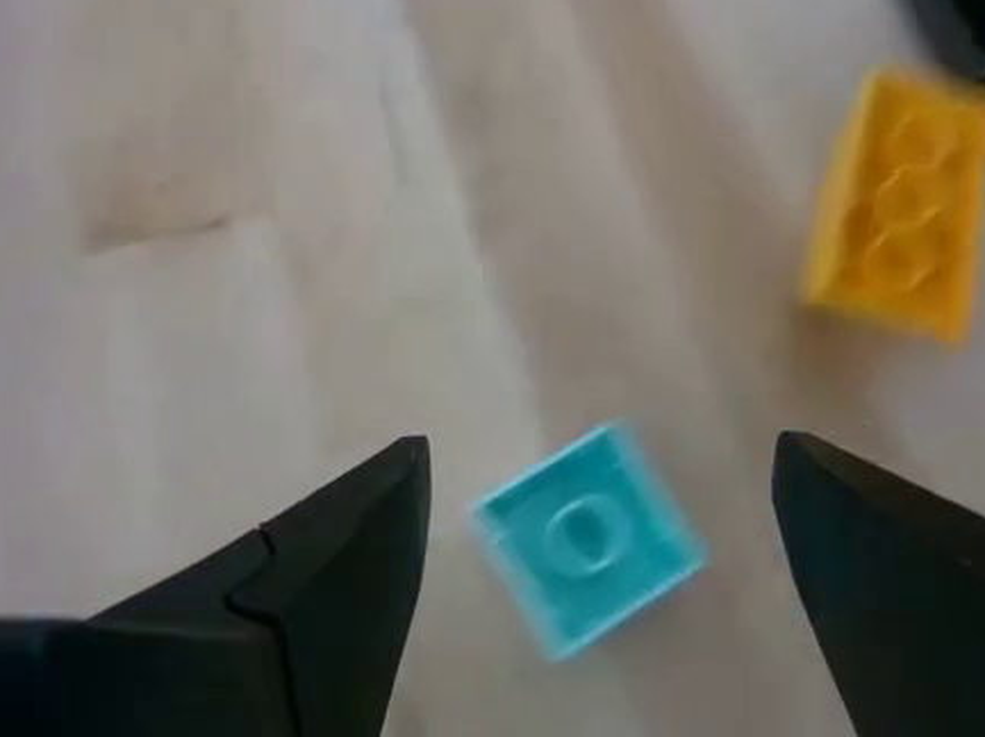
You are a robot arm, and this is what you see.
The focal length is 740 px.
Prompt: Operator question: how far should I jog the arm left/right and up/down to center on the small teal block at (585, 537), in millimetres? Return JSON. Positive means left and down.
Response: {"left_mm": 2, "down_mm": 27}

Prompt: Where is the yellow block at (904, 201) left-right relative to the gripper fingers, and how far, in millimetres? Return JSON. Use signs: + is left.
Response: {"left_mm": -72}

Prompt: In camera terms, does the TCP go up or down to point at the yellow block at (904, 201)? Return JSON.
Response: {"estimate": "up"}

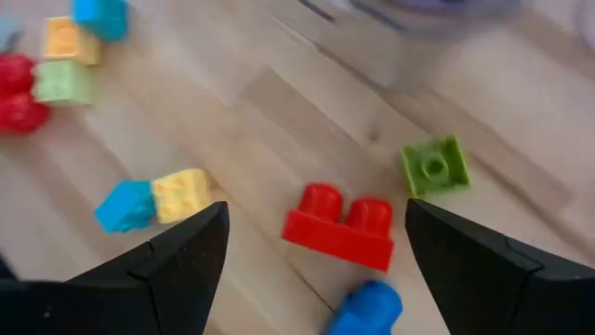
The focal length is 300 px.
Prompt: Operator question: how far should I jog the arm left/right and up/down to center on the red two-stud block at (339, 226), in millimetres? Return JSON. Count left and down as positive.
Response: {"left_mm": -14, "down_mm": 36}

